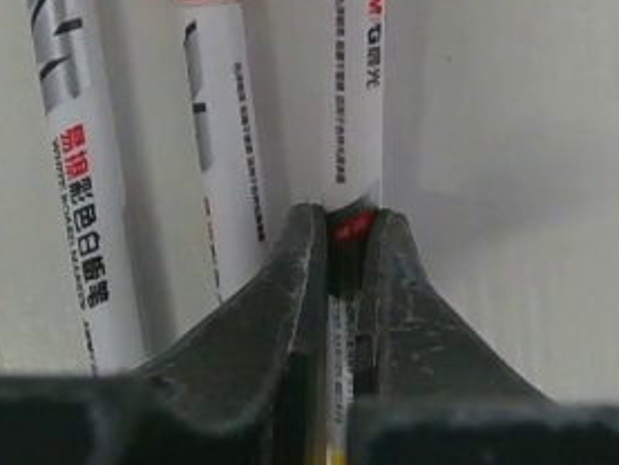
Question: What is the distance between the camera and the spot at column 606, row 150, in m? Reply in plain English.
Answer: Seen from the camera, the spot at column 606, row 150 lies at a depth of 0.161 meters.

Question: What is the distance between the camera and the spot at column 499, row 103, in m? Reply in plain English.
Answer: Seen from the camera, the spot at column 499, row 103 lies at a depth of 0.155 meters.

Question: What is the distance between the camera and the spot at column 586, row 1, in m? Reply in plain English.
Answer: Seen from the camera, the spot at column 586, row 1 lies at a depth of 0.151 meters.

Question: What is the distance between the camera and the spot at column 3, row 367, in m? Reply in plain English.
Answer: Seen from the camera, the spot at column 3, row 367 lies at a depth of 0.158 meters.

